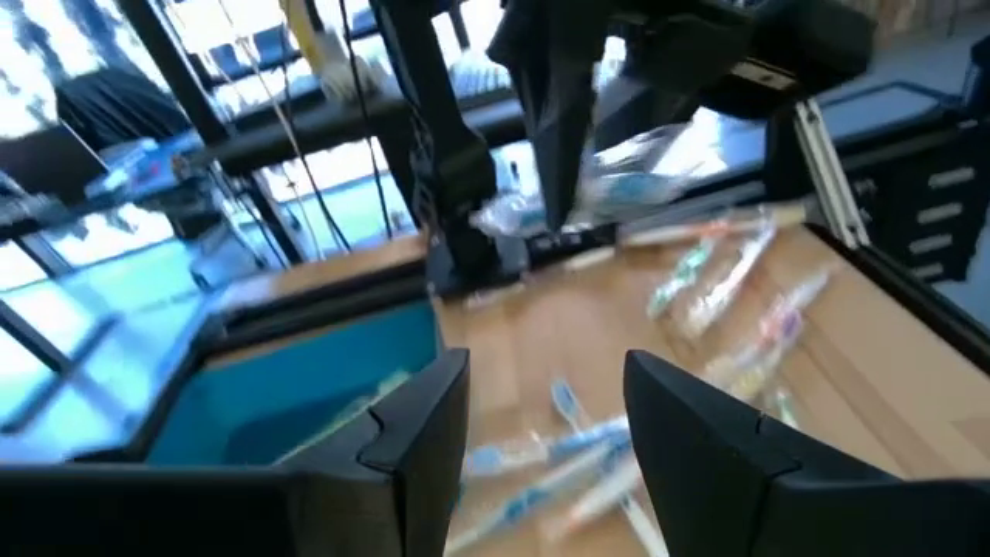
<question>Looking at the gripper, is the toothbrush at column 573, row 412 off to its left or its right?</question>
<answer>Right.</answer>
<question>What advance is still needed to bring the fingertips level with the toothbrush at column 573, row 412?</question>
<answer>250 mm.</answer>
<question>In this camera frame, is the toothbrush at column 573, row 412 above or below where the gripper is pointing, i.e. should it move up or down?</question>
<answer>Down.</answer>
